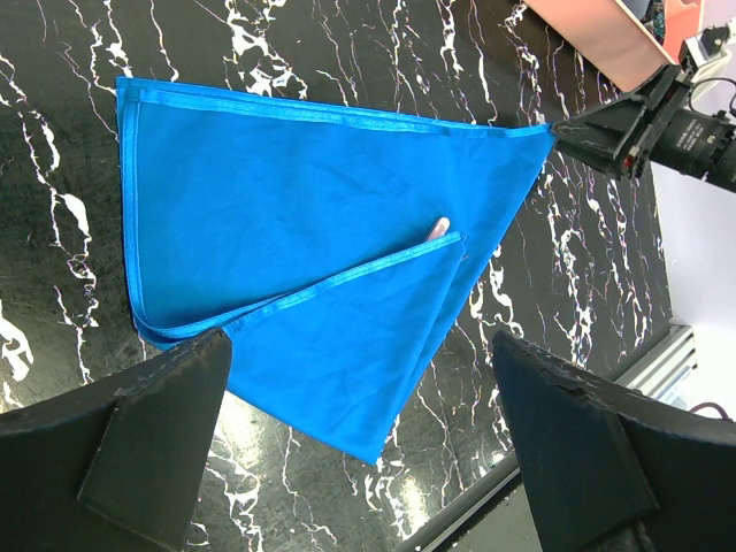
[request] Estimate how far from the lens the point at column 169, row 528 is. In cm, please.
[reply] Maybe 10.2 cm.
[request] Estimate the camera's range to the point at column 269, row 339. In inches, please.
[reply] It's about 13.7 in away.
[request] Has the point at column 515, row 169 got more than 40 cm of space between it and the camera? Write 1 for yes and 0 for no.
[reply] 1
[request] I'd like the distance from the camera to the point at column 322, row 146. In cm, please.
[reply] Depth: 37.3 cm.
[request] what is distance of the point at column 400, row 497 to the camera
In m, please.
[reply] About 0.426 m from the camera.
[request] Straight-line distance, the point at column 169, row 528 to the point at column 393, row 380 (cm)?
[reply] Just about 32.2 cm.
